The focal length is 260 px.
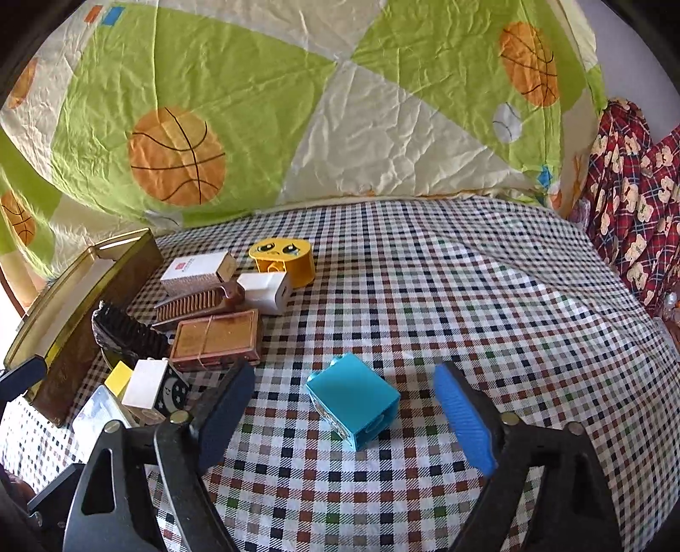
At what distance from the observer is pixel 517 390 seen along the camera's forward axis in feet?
0.45

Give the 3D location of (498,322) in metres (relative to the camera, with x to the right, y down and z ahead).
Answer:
(0.127, 0.024, 0.186)

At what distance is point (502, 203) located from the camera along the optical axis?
0.33 meters

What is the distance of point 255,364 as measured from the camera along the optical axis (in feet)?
0.56

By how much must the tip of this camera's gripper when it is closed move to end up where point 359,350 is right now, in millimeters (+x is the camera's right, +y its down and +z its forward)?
(10, 5, 50)

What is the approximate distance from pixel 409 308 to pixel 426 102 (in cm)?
27.6

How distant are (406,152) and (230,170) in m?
0.24

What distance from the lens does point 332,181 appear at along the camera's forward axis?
33.7 centimetres

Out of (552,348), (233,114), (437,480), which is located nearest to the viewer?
(437,480)

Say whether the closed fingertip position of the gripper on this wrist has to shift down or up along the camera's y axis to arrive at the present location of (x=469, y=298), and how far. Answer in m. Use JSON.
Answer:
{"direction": "up", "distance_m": 0.031}

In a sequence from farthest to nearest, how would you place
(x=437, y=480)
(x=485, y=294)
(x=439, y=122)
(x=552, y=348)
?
(x=439, y=122) > (x=485, y=294) > (x=552, y=348) > (x=437, y=480)

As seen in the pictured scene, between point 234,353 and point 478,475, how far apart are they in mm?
171

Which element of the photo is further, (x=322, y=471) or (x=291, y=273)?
(x=291, y=273)

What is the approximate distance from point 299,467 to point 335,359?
7.8 centimetres

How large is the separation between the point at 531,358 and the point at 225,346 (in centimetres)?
22.5

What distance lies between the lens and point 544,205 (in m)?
0.36

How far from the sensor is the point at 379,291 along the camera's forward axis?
0.737ft

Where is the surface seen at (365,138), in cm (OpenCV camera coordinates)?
(2.9, -20.0, 29.7)

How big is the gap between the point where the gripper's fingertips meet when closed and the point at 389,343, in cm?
6.1

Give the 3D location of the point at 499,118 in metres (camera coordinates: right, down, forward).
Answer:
(0.234, -0.261, 0.274)

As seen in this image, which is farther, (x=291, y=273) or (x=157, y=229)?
(x=157, y=229)

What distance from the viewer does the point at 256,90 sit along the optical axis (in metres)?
0.24

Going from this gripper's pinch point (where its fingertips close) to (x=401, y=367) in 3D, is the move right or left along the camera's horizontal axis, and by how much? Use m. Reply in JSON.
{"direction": "right", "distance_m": 0.038}

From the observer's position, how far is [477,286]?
0.720 feet

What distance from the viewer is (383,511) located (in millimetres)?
96

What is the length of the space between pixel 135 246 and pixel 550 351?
1.487 feet

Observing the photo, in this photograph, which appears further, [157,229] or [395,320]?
[157,229]
